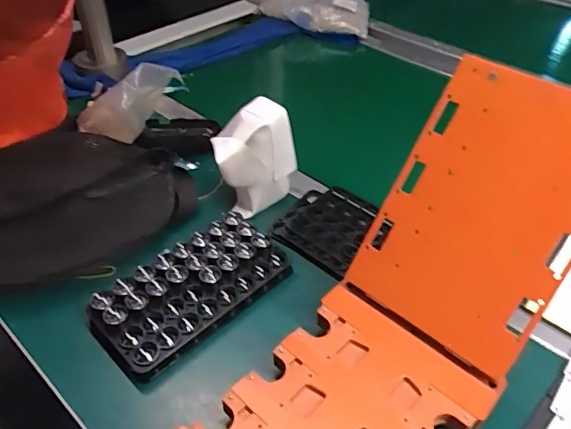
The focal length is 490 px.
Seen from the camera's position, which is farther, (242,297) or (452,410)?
(242,297)

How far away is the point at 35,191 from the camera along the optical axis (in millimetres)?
561

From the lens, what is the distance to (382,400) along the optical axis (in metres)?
0.402

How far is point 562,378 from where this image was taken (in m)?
0.447

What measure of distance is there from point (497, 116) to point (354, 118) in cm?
66.3

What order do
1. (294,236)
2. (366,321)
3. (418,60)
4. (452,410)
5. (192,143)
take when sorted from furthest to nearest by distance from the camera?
(418,60)
(192,143)
(294,236)
(366,321)
(452,410)

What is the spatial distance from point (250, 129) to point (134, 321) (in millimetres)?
239

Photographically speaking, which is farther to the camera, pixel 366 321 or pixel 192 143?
pixel 192 143

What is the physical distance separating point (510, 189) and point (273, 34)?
0.681 metres

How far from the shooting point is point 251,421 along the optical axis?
15.21 inches

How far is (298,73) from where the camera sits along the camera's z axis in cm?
103.8

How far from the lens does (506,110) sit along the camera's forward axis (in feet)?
1.344

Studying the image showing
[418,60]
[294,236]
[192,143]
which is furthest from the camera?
[418,60]

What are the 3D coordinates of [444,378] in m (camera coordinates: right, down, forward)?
(0.135, 0.139, 0.415)

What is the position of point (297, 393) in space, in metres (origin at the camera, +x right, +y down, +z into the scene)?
(0.010, 0.149, 0.405)

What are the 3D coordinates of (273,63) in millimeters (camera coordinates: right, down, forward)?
(-25, -314, 1015)

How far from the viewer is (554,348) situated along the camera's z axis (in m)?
0.471

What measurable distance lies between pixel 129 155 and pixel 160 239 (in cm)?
15.9

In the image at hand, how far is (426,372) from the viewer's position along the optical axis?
0.419m

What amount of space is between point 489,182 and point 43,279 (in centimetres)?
43.4

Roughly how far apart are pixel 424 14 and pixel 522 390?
1174 millimetres

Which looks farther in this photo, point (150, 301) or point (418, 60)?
point (418, 60)

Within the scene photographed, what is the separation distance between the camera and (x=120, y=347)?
44.6 centimetres
